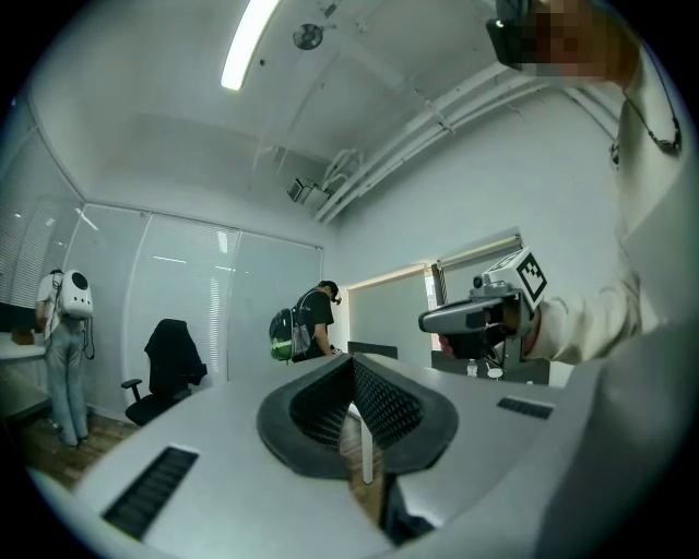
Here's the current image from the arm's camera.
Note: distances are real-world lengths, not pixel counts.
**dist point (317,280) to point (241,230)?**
about 1.22 m

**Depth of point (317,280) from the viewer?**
about 2.35 m

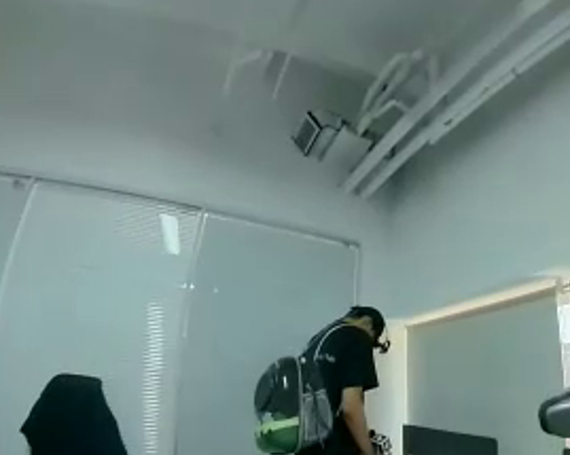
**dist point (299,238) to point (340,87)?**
about 1.52 m

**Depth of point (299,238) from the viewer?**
about 2.45 m

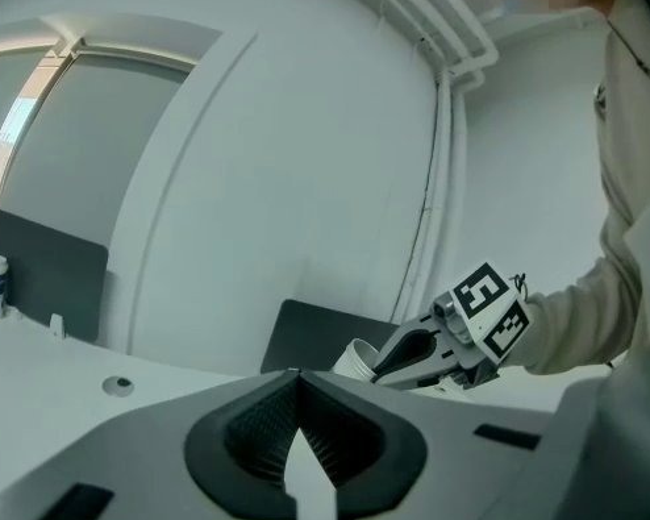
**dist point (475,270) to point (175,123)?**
about 0.71 m

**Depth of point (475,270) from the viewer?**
about 0.21 m

